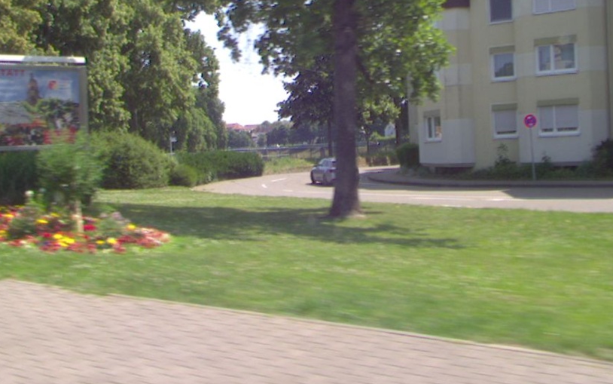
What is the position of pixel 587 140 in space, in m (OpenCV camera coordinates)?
(12.44, -2.20, 33.01)

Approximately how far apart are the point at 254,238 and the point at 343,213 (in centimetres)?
477

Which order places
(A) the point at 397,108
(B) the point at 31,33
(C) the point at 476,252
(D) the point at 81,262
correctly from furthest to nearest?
(A) the point at 397,108 → (B) the point at 31,33 → (C) the point at 476,252 → (D) the point at 81,262

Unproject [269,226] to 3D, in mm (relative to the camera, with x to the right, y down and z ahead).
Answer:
(-740, 664, 14901)

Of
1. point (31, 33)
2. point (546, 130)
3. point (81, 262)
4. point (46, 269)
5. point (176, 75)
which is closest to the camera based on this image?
point (46, 269)

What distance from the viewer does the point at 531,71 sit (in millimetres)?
34056

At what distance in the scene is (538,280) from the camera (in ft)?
27.2

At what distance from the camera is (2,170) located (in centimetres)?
1511

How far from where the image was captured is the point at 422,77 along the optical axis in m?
19.6

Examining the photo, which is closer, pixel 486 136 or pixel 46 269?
pixel 46 269

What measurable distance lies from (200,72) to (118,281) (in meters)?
45.4

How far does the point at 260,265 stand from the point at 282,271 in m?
0.53

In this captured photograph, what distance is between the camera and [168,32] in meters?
40.0

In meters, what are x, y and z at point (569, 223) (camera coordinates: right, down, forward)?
(5.59, 0.63, 15.93)

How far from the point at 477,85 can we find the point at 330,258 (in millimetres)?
29488

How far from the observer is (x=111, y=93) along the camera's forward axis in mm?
35249

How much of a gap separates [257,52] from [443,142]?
2034cm

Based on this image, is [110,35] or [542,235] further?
[110,35]

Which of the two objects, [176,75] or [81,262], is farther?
[176,75]

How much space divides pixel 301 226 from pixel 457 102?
80.0ft

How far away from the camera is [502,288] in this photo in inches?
301

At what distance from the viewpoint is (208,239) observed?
36.3ft

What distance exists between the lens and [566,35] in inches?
1301
